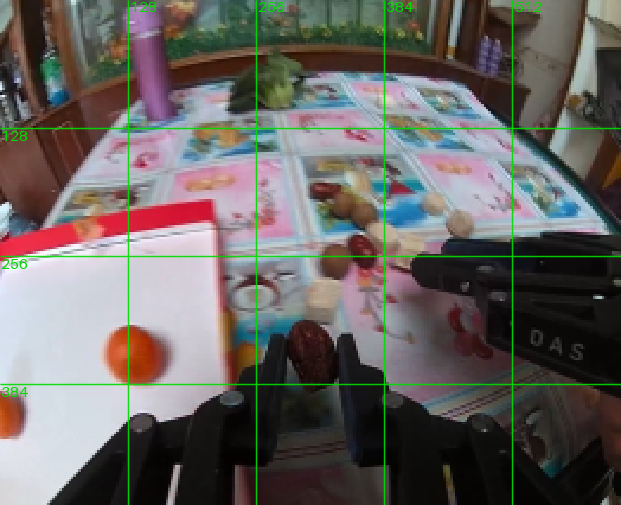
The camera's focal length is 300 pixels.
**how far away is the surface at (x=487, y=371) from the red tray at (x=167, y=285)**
About 23.2 cm apart.

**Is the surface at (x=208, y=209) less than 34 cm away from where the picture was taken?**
Yep.

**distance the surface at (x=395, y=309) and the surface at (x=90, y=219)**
Roughly 25.6 cm.

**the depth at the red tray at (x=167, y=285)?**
I'd say 20.0 cm.

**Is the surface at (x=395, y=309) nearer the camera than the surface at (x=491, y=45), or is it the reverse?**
The surface at (x=395, y=309) is closer.

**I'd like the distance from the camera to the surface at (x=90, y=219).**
About 20.4 cm.

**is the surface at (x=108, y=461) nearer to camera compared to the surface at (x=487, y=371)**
Yep.

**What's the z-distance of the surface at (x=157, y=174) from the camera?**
Its depth is about 31.6 cm.

